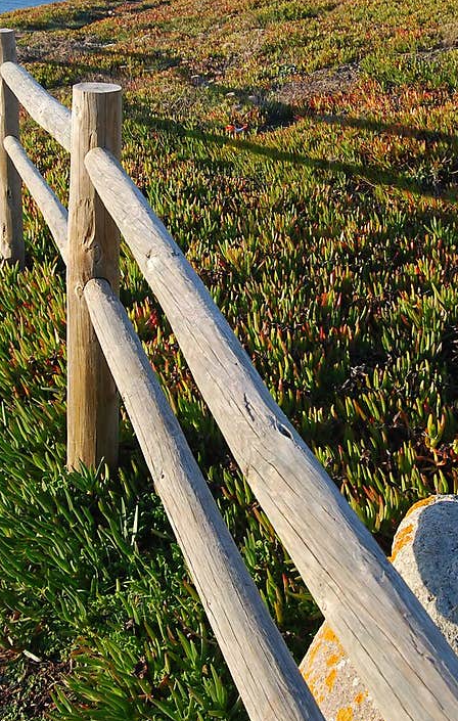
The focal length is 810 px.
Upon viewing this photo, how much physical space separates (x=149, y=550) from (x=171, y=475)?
3.63ft

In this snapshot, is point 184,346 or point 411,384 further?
point 411,384

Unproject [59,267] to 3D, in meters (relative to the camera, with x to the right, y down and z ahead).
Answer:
(-1.22, -0.67, 5.77)

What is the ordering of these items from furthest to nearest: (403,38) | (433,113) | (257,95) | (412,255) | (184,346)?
(403,38), (257,95), (433,113), (412,255), (184,346)

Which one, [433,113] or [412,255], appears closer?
[412,255]

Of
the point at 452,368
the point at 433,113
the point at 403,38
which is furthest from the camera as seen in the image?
the point at 403,38

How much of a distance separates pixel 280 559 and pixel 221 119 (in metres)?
7.56

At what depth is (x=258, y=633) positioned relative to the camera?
2.11 m

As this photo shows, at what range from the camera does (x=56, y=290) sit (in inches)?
209

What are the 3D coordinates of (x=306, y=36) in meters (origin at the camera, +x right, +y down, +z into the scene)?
(1.48, -6.10, 14.72)

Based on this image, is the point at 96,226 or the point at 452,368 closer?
the point at 96,226

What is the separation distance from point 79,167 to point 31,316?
5.67ft

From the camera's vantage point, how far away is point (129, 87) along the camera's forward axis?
42.0 ft

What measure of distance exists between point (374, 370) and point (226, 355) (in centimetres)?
197

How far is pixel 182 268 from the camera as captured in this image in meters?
2.77

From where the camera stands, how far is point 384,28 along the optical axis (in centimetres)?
1471

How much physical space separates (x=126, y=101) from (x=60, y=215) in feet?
24.4

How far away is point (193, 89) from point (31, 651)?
380 inches

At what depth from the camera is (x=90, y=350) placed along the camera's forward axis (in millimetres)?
3778

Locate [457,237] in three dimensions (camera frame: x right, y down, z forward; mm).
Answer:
(1636, -887, 5855)

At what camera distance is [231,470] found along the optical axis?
3751 mm

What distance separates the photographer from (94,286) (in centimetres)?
359

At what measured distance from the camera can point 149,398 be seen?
294cm
